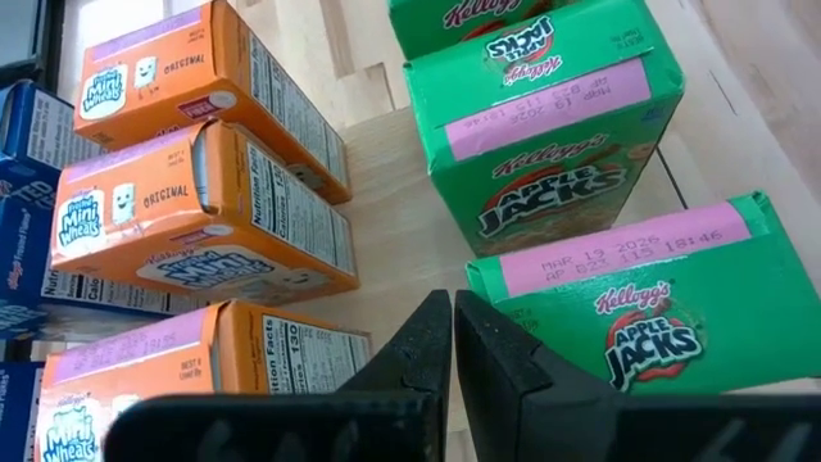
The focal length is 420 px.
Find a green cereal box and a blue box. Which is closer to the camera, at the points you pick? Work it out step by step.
Green cereal box: pixel (545, 100), depth: about 11.3 cm
Blue box: pixel (21, 374), depth: about 15.6 cm
Comparison: 11.3 < 15.6
Answer: green cereal box
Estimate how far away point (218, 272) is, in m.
0.182
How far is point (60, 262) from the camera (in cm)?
14.7
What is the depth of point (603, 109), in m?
0.111
